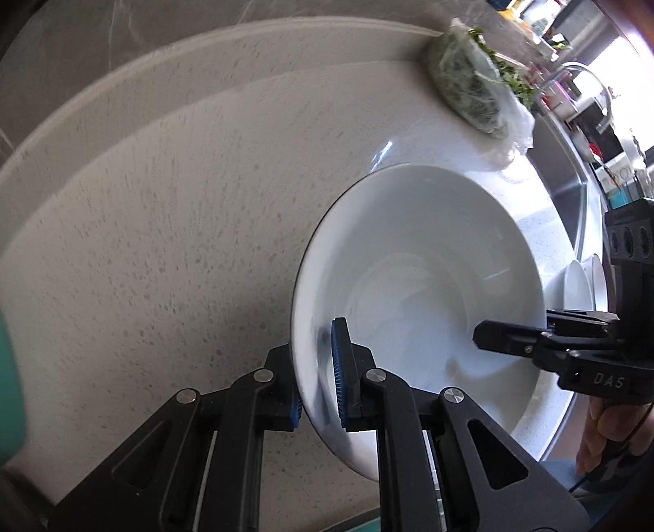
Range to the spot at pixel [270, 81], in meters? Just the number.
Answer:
0.179
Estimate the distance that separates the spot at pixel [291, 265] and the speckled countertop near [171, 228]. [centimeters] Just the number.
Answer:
7.7
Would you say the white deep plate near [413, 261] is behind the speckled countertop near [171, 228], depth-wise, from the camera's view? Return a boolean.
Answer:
true
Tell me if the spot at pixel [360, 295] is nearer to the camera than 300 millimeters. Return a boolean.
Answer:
true
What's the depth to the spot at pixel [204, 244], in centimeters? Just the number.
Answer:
13.6
